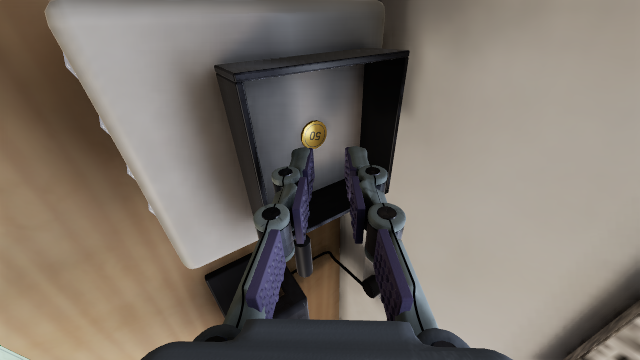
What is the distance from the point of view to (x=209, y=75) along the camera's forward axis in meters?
0.135

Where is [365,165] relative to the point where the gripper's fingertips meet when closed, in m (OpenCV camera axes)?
(0.019, -0.006, -0.011)

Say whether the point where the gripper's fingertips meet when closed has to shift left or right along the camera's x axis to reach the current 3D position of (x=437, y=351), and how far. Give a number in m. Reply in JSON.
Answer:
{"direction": "right", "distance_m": 0.017}

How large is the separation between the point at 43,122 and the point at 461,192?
41.0 cm

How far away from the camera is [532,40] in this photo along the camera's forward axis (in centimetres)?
17.2

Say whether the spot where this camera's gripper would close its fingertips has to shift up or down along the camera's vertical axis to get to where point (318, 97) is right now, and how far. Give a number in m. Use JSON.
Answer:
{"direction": "up", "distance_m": 0.062}

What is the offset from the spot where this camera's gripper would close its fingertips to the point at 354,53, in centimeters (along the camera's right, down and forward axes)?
(1.7, -8.1, 1.3)

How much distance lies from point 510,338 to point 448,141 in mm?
235

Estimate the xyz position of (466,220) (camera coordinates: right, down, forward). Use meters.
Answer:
(0.164, 0.045, 0.264)

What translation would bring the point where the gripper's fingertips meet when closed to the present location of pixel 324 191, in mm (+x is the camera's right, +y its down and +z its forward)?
(-1, 12, 81)

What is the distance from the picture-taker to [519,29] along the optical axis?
0.576ft

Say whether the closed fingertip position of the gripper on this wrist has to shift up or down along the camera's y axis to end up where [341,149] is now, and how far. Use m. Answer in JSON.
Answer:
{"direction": "up", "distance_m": 0.027}

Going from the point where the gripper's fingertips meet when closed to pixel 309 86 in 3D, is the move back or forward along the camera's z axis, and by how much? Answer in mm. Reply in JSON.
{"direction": "forward", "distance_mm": 32}

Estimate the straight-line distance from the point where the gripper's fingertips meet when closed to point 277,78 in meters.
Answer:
0.076

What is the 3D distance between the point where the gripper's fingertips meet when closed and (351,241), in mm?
403

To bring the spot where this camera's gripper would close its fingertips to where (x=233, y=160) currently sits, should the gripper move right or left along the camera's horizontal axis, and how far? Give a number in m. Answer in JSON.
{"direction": "left", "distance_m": 0.066}

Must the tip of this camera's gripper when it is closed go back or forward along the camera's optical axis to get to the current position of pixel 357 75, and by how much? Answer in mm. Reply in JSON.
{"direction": "forward", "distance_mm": 51}

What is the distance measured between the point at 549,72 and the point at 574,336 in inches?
9.11

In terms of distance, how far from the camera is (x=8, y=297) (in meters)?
0.253

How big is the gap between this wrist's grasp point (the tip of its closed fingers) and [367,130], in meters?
0.092
